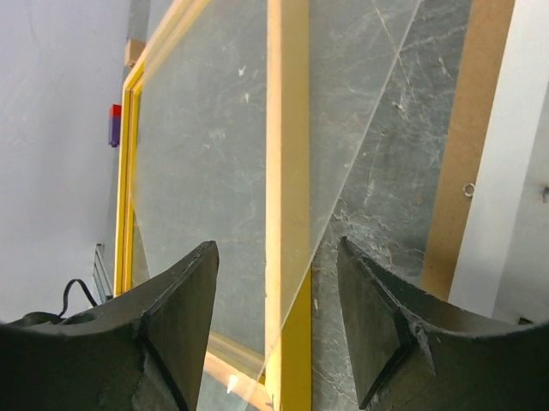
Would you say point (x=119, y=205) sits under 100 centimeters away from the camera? yep
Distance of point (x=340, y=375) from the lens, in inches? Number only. 7.0
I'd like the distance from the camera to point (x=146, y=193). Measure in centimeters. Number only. 49.6
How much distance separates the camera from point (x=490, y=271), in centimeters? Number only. 12.0
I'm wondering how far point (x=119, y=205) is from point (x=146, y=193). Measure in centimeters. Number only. 8.8
